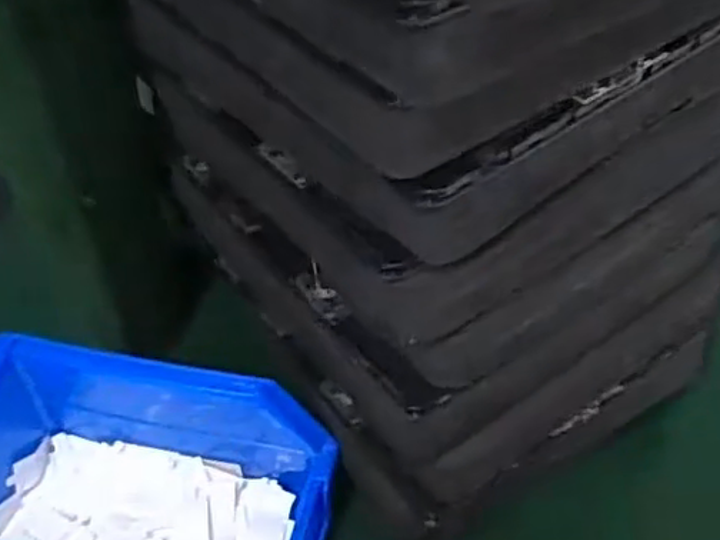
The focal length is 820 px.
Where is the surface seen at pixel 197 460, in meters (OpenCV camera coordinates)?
(-0.070, 0.082, 0.357)

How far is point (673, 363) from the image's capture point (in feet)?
1.141

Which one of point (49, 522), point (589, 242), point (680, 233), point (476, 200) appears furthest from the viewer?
point (49, 522)

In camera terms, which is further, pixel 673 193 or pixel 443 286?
pixel 673 193

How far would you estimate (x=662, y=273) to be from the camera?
1.034 feet

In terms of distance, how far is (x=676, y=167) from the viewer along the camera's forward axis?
286 mm

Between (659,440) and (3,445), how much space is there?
0.922 feet

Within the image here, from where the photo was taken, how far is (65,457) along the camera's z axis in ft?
1.203

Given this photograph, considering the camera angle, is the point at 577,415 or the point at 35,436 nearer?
the point at 577,415

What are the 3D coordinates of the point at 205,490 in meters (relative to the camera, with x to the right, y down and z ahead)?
(-0.065, 0.092, 0.347)

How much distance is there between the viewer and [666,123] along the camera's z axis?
273mm

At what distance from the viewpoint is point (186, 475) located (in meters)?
0.351

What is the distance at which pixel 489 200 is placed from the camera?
0.731 feet

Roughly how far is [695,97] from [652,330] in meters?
0.098

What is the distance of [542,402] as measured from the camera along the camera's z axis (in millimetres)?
300

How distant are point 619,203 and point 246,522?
0.194 m

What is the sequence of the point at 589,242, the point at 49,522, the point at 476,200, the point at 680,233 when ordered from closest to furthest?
the point at 476,200 < the point at 589,242 < the point at 680,233 < the point at 49,522

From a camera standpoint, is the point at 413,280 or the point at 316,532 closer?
the point at 413,280

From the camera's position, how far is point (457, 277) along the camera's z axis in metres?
0.237

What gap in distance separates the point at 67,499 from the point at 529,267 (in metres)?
0.219

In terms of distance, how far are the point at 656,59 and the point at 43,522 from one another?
0.290 metres

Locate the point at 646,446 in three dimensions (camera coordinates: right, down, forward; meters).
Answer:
(0.126, 0.077, 0.368)

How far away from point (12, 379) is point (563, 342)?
0.223m
